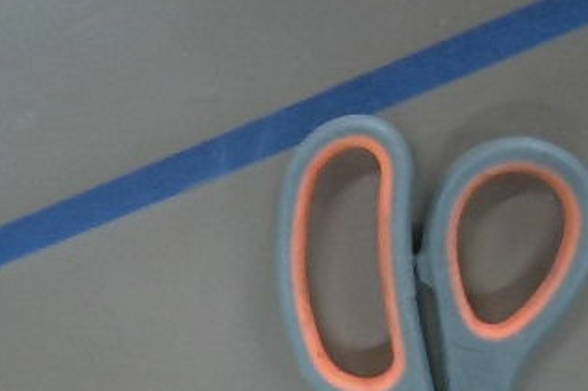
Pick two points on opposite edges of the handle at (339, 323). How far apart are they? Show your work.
Physical size ≈ 3.3 cm
Opposite edges: (288, 330), (416, 314)
Size in pixels = sqrt((416 - 288)^2 + (330 - 314)^2) = 129 px
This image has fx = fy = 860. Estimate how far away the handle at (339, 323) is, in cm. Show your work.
Depth = focal length * physical size / size in pixels = 860 * 3.3 / 129 = 22.0 cm
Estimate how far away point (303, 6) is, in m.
0.21
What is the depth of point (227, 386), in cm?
23.2
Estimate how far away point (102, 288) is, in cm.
23.2
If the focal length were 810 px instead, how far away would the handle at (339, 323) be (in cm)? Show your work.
Depth = focal length * physical size / size in pixels = 810 * 3.3 / 129 = 20.7 cm
